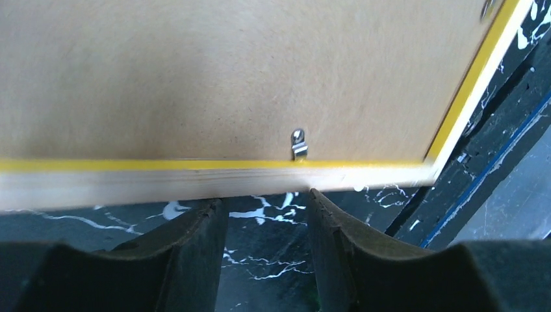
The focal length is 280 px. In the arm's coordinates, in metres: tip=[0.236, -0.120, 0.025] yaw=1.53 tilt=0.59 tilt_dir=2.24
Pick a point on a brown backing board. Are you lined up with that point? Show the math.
Brown backing board: at (163, 79)
Spot straight below the gripper: (259, 184)
Offset right in the picture ≈ -0.041 m
Offset up in the picture ≈ 0.062 m
Picture right, in the arm's axes = (cos(yaw), sin(yaw)) = (cos(1.53), sin(1.53)) = (0.041, 0.999)
Picture up, in the arm's axes = (-sin(yaw), cos(yaw)) = (-0.999, 0.041)
Move = offset right × picture right + offset up × picture up = -0.041 × (0.041, 0.999) + 0.062 × (-0.999, 0.041) = (-0.064, -0.038) m
New position = tip + move = (0.236, -0.120) + (-0.064, -0.038) = (0.172, -0.158) m
Length of the move = √((-0.064)² + (-0.038)²) = 0.074 m
Lined up (within 0.02 m)? 0.074 ≥ 0.02, so no
